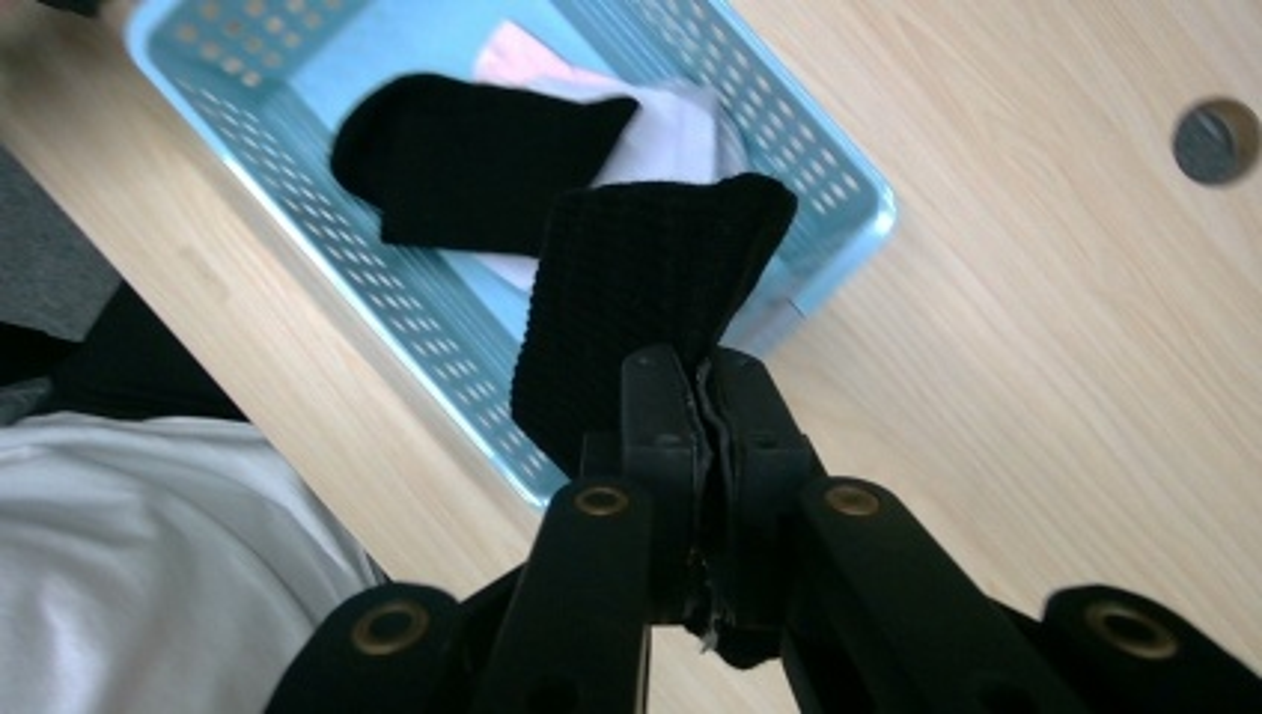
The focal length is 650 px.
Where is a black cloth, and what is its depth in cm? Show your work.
Position in the image: (456, 153)
Opposite edges: (469, 249), (489, 87)
Apparent size = √((489 - 469)² + (249 - 87)²) = 163 px
Actual size ≈ 8.4 cm
Distance from the camera = focal length × actual size / apparent size = 650 × 8.4 / 163 = 33.5 cm
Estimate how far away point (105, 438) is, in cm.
40.3
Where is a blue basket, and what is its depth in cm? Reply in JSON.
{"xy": [266, 66], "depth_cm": 34.7}
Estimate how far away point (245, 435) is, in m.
0.420
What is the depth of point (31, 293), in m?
0.973
